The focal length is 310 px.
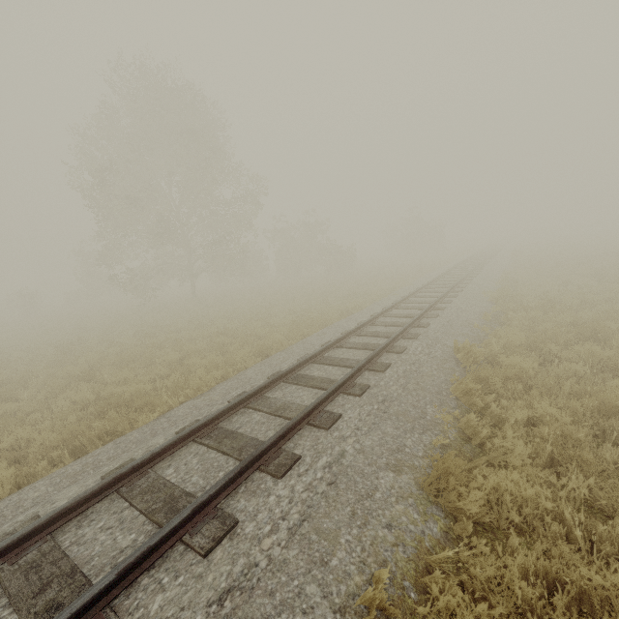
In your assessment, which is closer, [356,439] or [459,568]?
[459,568]

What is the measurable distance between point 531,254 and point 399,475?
31913mm

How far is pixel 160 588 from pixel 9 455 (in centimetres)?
551

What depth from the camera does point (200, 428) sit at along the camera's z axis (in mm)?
5461

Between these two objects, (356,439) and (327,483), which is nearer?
(327,483)

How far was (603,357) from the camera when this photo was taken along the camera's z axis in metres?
6.78

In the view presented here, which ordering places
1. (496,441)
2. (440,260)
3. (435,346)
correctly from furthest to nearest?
(440,260) > (435,346) > (496,441)

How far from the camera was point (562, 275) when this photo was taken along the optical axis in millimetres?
15930

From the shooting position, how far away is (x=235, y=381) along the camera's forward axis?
8.09m

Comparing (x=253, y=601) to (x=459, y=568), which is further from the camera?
(x=459, y=568)

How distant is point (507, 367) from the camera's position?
7.09 metres

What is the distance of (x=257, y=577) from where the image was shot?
3.07m

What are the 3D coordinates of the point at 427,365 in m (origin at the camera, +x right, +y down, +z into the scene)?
(2.89, 1.36, 7.55)

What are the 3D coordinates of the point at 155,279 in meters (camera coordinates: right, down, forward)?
(-14.17, -2.80, 28.44)

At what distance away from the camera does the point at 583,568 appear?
2.85 m

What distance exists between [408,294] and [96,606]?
46.3ft

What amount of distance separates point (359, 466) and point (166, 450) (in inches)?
120

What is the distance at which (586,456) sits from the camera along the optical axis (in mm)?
4043

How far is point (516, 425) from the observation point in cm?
555

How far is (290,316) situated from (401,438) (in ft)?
35.2

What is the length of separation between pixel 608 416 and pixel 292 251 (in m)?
31.6

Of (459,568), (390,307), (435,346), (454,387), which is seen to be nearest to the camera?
(459,568)
